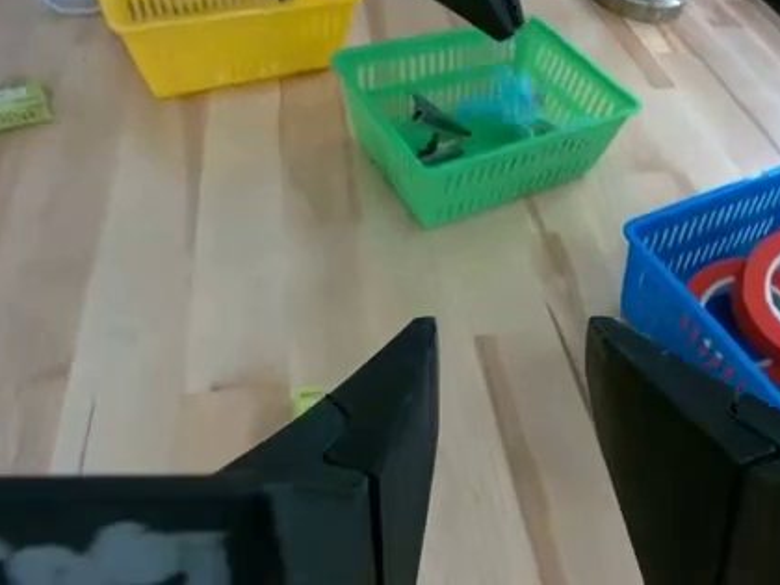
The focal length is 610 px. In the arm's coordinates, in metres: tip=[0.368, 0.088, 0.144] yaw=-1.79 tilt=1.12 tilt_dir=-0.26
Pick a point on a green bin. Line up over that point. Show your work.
Green bin: pixel (441, 65)
Where the gripper would land: below the picture
Gap right in the picture ≈ -0.021 m
Gap up in the picture ≈ 0.295 m
Picture right, in the arm's axes = (cos(yaw), sin(yaw)) = (cos(-1.79), sin(-1.79)) = (-0.217, -0.976)
Picture up, in the arm's axes = (-sin(yaw), cos(yaw)) = (0.976, -0.217)
Move = gap right × picture right + gap up × picture up = -0.021 × (-0.217, -0.976) + 0.295 × (0.976, -0.217) = (0.292, -0.044) m
Target = tip + move = (0.368, 0.088) + (0.292, -0.044) = (0.660, 0.044) m
Length of the move = √(0.292² + (-0.044)²) = 0.295 m
Lined up already (within 0.02 m)? 0.295 ≥ 0.02, so no
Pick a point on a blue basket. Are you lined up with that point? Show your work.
Blue basket: pixel (708, 229)
Where the gripper would land: below the picture
Gap right in the picture ≈ 0.129 m
Gap up in the picture ≈ 0.171 m
Picture right, in the arm's axes = (cos(yaw), sin(yaw)) = (cos(-1.79), sin(-1.79)) = (-0.217, -0.976)
Picture up, in the arm's axes = (-sin(yaw), cos(yaw)) = (0.976, -0.217)
Move = gap right × picture right + gap up × picture up = 0.129 × (-0.217, -0.976) + 0.171 × (0.976, -0.217) = (0.139, -0.163) m
Target = tip + move = (0.368, 0.088) + (0.139, -0.163) = (0.507, -0.075) m
Length of the move = √(0.139² + (-0.163)²) = 0.214 m
Lined up (within 0.02 m)? 0.214 ≥ 0.02, so no
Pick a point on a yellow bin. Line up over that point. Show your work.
Yellow bin: pixel (208, 30)
Where the gripper would land: below the picture
Gap right in the picture ≈ -0.161 m
Gap up in the picture ≈ 0.283 m
Picture right, in the arm's axes = (cos(yaw), sin(yaw)) = (cos(-1.79), sin(-1.79)) = (-0.217, -0.976)
Picture up, in the arm's axes = (-sin(yaw), cos(yaw)) = (0.976, -0.217)
Move = gap right × picture right + gap up × picture up = -0.161 × (-0.217, -0.976) + 0.283 × (0.976, -0.217) = (0.311, 0.096) m
Target = tip + move = (0.368, 0.088) + (0.311, 0.096) = (0.679, 0.184) m
Length of the move = √(0.311² + 0.096²) = 0.325 m
Lined up already (within 0.02 m)? 0.325 ≥ 0.02, so no
